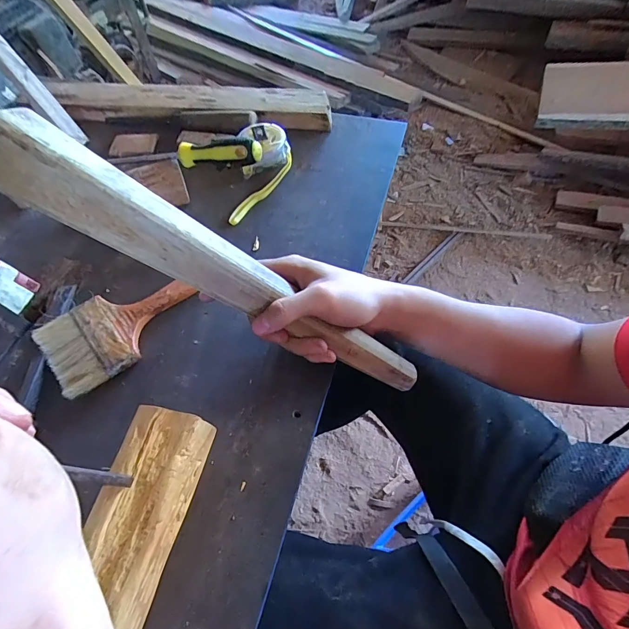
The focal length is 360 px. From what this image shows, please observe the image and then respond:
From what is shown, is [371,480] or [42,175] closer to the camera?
[42,175]

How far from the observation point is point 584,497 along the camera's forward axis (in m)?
0.360

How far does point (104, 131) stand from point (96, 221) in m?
0.395

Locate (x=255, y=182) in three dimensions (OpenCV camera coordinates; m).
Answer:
(-0.078, -0.170, 0.489)

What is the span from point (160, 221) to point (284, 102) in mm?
356

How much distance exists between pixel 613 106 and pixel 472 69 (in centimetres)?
88.6

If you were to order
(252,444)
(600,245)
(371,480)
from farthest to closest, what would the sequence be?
(600,245) → (371,480) → (252,444)

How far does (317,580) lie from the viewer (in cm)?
37.2

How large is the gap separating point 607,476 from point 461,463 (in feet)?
0.508

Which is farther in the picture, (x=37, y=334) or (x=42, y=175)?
(x=37, y=334)

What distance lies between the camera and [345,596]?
36.5 cm

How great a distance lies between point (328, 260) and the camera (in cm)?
40.9

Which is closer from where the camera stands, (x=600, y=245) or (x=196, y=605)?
(x=196, y=605)

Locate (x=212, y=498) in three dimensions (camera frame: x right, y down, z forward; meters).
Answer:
(-0.083, 0.149, 0.280)

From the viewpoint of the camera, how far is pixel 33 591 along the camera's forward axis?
9.8 cm

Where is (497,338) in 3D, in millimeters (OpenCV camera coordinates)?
(179, 25, 355)

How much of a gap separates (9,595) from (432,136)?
1.951 m

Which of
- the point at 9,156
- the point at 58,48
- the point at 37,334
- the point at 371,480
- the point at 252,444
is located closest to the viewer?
the point at 9,156

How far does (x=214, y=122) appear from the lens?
1.679 ft

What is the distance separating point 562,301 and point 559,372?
1064 mm

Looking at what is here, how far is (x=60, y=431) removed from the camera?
303 mm

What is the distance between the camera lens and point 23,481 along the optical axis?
0.097 m

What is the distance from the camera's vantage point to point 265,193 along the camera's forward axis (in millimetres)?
467
